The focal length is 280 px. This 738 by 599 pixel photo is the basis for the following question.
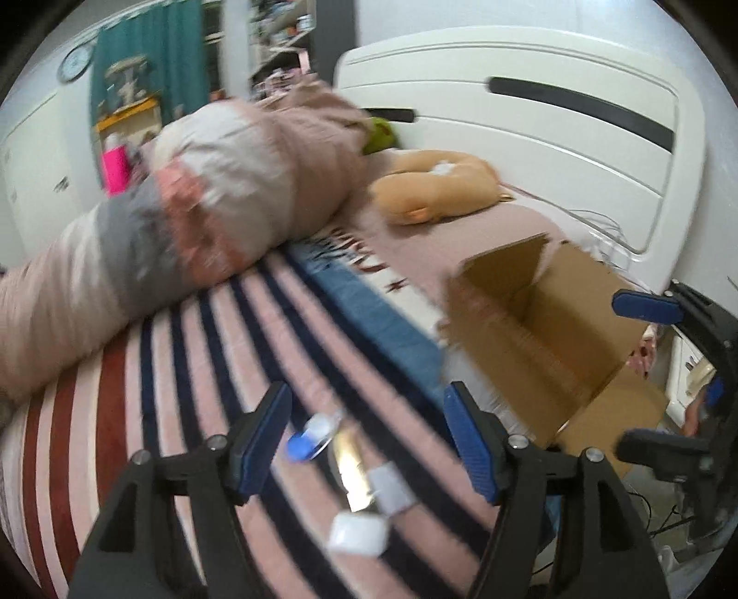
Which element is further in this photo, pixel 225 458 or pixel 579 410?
pixel 579 410

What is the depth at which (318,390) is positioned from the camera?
0.34 meters

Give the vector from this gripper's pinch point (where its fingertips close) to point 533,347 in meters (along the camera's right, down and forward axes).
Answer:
(0.105, -0.012, 0.026)

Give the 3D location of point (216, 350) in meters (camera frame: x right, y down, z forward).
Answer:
(-0.237, 0.061, 0.393)

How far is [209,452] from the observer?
6.6cm

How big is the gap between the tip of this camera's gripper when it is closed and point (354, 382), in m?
0.22

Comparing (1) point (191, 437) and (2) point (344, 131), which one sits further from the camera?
(2) point (344, 131)

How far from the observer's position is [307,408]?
0.32 meters

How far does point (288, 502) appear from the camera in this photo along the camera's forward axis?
9.02 inches

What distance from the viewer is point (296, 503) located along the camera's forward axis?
0.23m

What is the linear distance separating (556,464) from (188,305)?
59.2 cm

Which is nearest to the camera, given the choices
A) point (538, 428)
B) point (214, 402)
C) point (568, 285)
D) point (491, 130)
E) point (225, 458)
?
point (225, 458)

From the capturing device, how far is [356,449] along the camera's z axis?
0.893 feet

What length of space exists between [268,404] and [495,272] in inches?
9.25

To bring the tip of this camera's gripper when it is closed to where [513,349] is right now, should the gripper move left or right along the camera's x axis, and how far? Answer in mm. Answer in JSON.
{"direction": "right", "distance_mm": 99}

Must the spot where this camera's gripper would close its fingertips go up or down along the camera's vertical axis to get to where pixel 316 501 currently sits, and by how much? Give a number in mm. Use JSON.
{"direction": "down", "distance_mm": 155}

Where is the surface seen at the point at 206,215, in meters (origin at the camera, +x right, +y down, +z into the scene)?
(-0.291, -0.173, 0.429)

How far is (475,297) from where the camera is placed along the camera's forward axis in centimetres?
19.5

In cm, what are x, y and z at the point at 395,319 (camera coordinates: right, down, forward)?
(4.2, 1.2, 43.0)

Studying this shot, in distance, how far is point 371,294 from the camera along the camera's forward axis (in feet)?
1.57

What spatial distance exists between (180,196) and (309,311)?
323 mm

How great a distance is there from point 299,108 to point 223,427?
62.9 centimetres

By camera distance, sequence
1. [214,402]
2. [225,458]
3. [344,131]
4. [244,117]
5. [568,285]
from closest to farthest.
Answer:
[225,458], [568,285], [214,402], [244,117], [344,131]

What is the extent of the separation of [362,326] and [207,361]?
247 mm

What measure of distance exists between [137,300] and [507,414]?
0.58 m

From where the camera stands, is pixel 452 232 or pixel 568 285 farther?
pixel 452 232

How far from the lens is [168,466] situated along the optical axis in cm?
6.0
